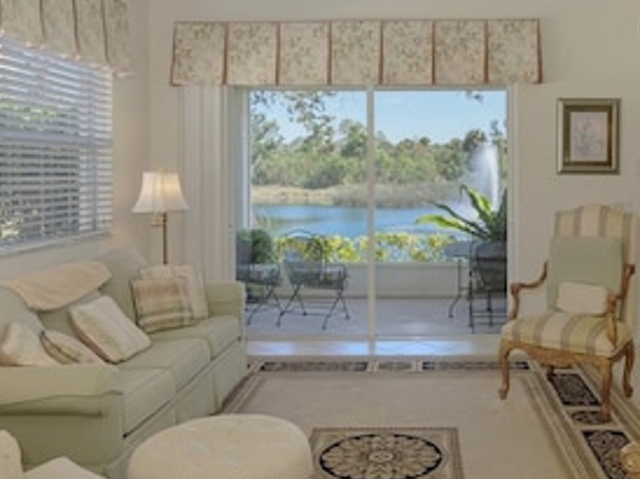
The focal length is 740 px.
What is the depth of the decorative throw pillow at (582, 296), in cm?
506.2
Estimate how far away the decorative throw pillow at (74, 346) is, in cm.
356.1
